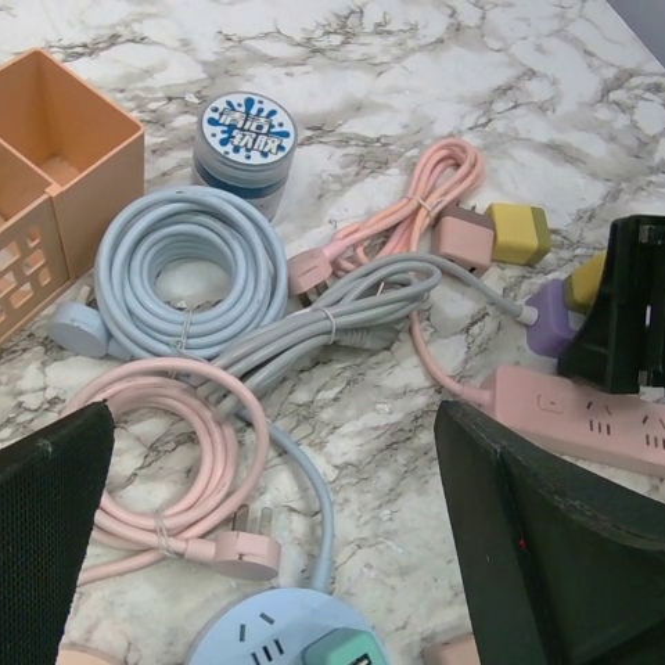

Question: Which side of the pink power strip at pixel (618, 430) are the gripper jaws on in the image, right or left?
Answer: left

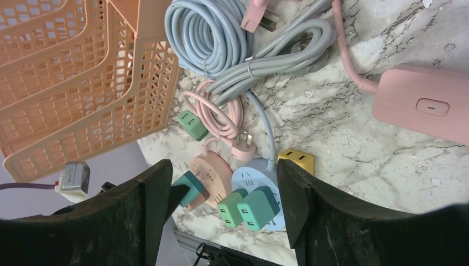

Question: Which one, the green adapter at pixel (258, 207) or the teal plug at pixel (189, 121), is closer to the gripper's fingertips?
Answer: the green adapter

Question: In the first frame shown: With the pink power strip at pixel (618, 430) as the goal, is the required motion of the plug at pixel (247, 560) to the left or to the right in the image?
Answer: right

